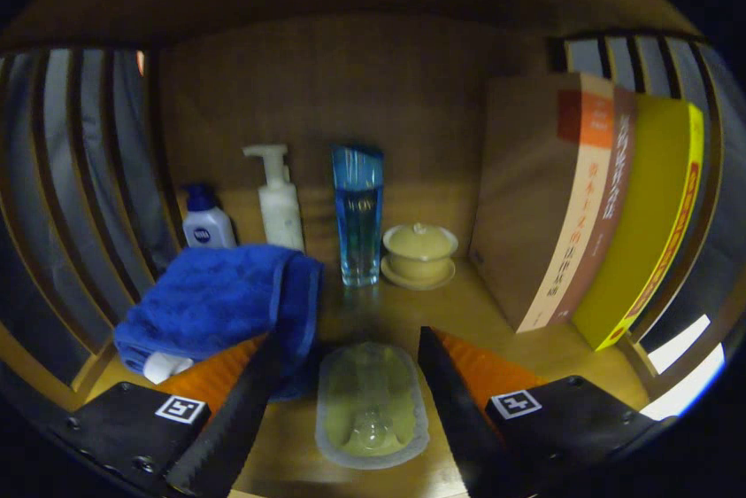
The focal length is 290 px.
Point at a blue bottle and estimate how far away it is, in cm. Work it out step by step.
Position in the image: (357, 214)
Edge pixels: (336, 216), (381, 216)
Span in the image = 381 - 336 = 45 px
True span ≈ 5.0 cm
Depth = focal length × true span / span in the image = 290 × 5.0 / 45 = 32.2 cm
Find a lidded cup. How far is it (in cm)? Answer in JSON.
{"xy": [420, 252], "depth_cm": 30.7}
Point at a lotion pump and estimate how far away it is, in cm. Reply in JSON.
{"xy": [277, 199], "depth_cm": 33.5}
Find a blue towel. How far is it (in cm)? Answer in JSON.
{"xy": [221, 301], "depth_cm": 22.0}
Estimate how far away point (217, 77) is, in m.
0.30
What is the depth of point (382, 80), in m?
0.30
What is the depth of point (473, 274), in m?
0.36
